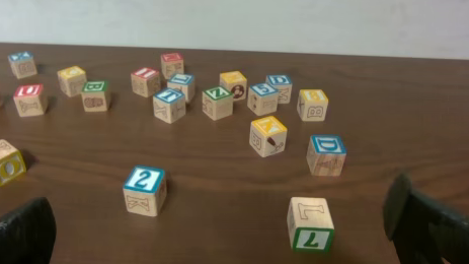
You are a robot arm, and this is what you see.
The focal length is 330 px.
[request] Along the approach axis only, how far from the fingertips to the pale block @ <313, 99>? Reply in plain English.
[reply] About 307 mm, forward only.
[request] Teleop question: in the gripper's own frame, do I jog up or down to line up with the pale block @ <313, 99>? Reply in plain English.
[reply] Shift down.
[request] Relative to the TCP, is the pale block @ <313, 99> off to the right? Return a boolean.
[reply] true
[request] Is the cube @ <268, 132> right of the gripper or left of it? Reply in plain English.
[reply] I'm going with right.
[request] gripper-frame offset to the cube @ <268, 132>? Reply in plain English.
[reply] It's 56 mm to the right, 105 mm down and 237 mm forward in the gripper's frame.
